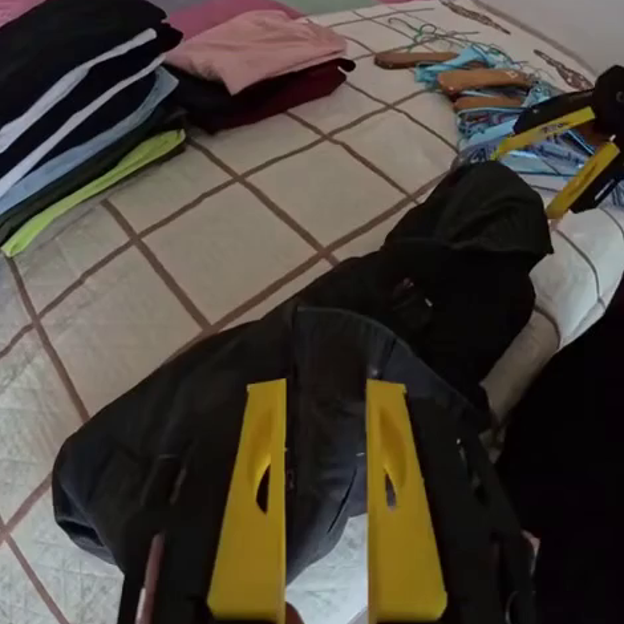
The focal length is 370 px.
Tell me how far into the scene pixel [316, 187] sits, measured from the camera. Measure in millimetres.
632
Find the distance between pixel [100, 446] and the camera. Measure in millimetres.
345
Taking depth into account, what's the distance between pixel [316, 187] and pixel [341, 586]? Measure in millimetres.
600
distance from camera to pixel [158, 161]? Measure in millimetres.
656
